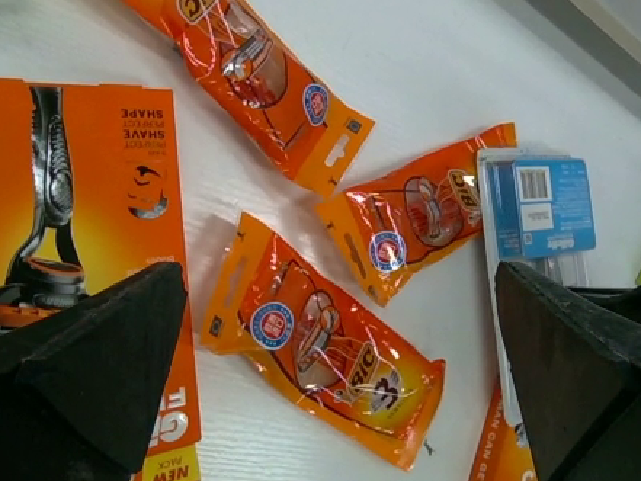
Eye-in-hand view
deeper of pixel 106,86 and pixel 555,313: pixel 106,86
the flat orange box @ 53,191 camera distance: 25.6 centimeters
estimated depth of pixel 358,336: 35.0 centimeters
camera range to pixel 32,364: 8.7 centimeters
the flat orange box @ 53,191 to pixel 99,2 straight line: 10.3 centimeters
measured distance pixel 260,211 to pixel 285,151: 4.0 centimeters
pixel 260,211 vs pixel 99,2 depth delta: 4.4 centimeters
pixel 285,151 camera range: 31.3 centimeters
